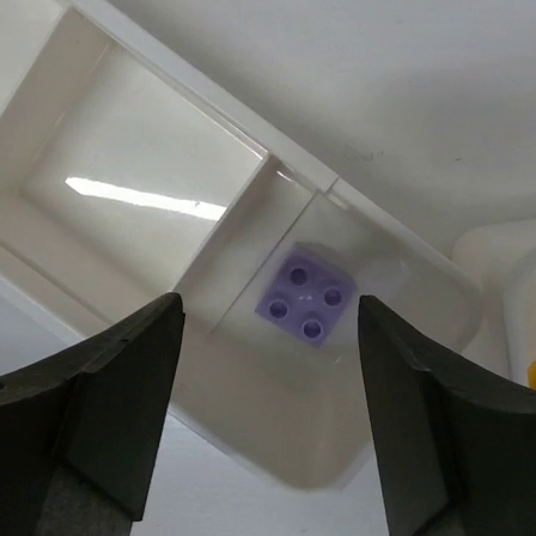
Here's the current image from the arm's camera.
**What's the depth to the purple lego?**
About 7.9 inches.

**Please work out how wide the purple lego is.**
About 1.3 inches.

